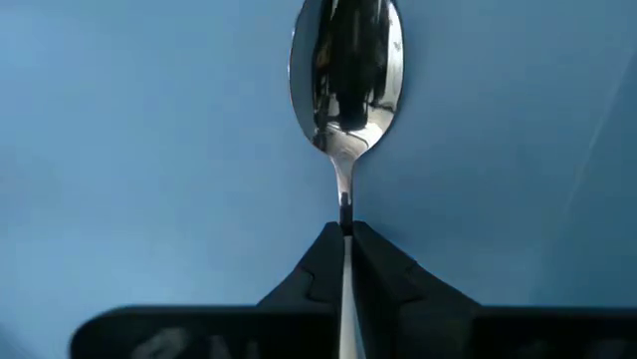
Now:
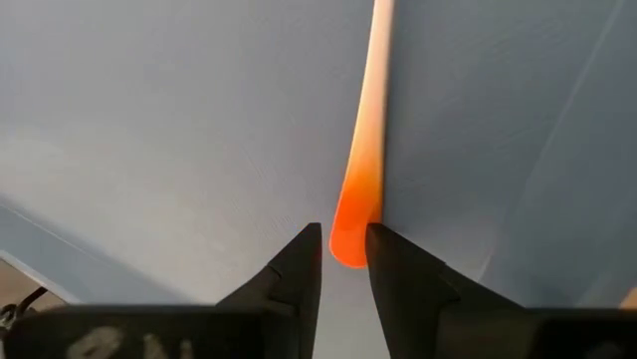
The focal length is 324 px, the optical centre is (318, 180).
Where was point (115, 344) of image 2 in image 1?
on the gripper
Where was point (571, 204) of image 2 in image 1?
out of view
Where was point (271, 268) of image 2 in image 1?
on the gripper
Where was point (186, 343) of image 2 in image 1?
on the gripper
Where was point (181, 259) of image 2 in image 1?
out of view
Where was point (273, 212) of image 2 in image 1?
out of view
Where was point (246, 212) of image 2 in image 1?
out of view
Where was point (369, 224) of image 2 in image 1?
on the gripper
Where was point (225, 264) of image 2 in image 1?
out of view
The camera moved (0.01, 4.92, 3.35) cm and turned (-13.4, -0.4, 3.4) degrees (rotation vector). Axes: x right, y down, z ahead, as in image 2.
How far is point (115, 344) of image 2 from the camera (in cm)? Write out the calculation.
Same point in image 1: it moves with the camera, so can't triangulate
Depth by eye ≈ 3.4 cm
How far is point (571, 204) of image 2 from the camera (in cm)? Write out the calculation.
Same point in image 1: out of view, so can't triangulate
Depth by eye ≈ 8.0 cm
